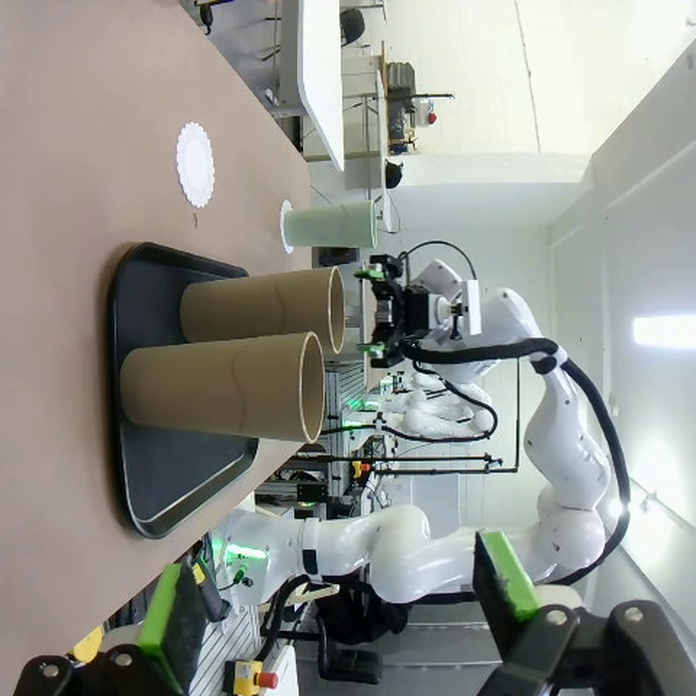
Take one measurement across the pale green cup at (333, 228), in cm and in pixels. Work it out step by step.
True size ≈ 7.8 cm
Opposite edges: (331, 204), (336, 247)
Apparent size = √((336 − 331)² + (247 − 204)²) = 43 px
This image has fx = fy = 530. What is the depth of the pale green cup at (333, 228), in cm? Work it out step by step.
Distance = focal length × true size ÷ apparent size = 530 × 7.8 ÷ 43 = 96.1 cm
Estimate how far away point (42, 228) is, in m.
0.305
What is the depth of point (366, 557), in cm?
93.7
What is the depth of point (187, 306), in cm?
51.6
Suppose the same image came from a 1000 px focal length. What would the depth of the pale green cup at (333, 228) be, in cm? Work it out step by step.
Distance = focal length × true size ÷ apparent size = 1000 × 7.8 ÷ 43 = 181.4 cm
